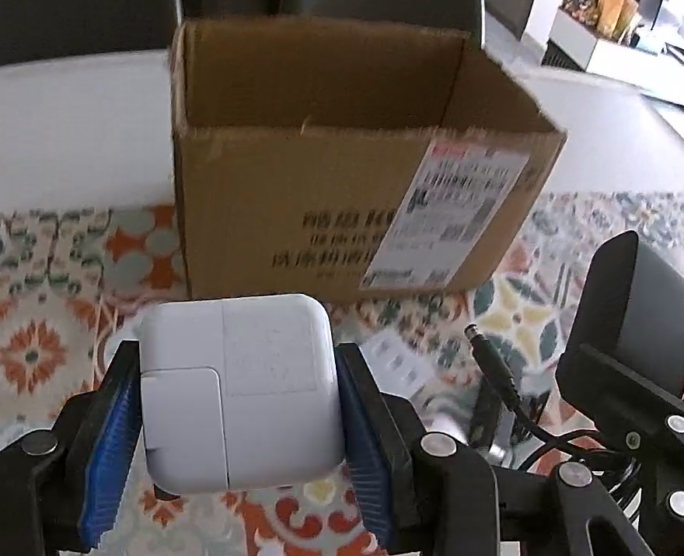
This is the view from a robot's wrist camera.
am i right that the white charger at (239,391) is further from camera than the counter at (25,134)
A: No B: Yes
-> A
From where this photo was taken, how far away is the spot at pixel (40,127)?
A: 0.852m B: 0.208m C: 1.726m D: 0.421m
-> D
the spot at pixel (464,218) further than 0.74m from cam
A: No B: Yes
-> A
What's the 3D distance the spot at pixel (205,367) to the white charger at (239,391)?
-> 0.009m
distance from the counter at (25,134) to the spot at pixel (40,127)?
-> 0.020m
Out of the spot at pixel (132,546) and the spot at pixel (205,367), which is closer in?
A: the spot at pixel (205,367) B: the spot at pixel (132,546)
-> A
